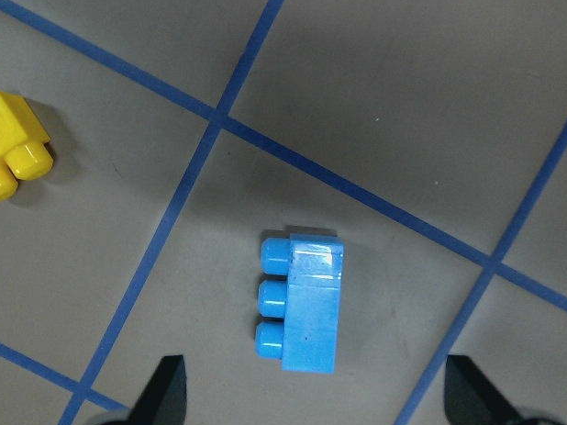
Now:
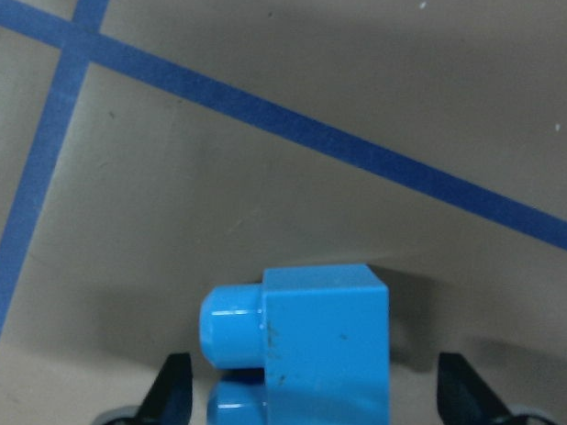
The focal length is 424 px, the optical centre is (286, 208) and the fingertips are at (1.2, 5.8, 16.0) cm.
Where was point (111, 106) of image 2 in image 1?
[229, 149]
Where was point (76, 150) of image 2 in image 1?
[210, 168]
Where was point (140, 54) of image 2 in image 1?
[245, 127]
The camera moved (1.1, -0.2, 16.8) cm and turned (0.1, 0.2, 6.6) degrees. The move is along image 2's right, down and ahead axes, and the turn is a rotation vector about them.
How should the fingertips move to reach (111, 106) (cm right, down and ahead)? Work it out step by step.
Match in image 1: (229, 149)
Lens distortion: small
Without the rotation = (229, 149) rotated by (-0.1, -0.2, -6.6) degrees = (221, 157)
Parallax in x = 221 - 111 = 110 px
Pixels from centre = 221 - 286 = -65 px
Depth = (focal length × move right - pixels from centre × move ahead) / parallax = (424 × 1.1 - (-65) × 16.8) / 110 = (466.4 - (-1092)) / 110 = 1558.4 / 110 = 14.2 cm
Right of the camera = (x - centre x) × depth / focal length = (111 - 286) × 14.2 / 424 = -5.9 cm
Down from the camera = (y - centre y) × depth / focal length = (106 - 208) × 14.2 / 424 = -3.4 cm
From the fingertips = (right, down, depth) - fingertips = (-5.9, -3.4, 14.2) - (1.2, 5.8, 16.0) = (-7.1, -9.2, -1.8) cm
Is that point where the fingertips would close? no
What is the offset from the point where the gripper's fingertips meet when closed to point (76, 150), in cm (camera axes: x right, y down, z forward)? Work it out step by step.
Match in image 1: (210, 168)
Lens distortion: small
Without the rotation = (210, 168) rotated by (-0.1, -0.2, -6.6) degrees = (204, 178)
Parallax in x = 204 - 76 = 128 px
Pixels from centre = 204 - 286 = -82 px
Depth = (focal length × move right - pixels from centre × move ahead) / parallax = (424 × 1.1 - (-82) × 16.8) / 128 = (466.4 - (-1377.6)) / 128 = 1844 / 128 = 14.4 cm
Right of the camera = (x - centre x) × depth / focal length = (76 - 286) × 14.4 / 424 = -7.1 cm
Down from the camera = (y - centre y) × depth / focal length = (150 - 208) × 14.4 / 424 = -2.0 cm
From the fingertips = (right, down, depth) - fingertips = (-7.1, -2.0, 14.4) - (1.2, 5.8, 16.0) = (-8.3, -7.8, -1.6) cm
Is that point where the fingertips would close? no
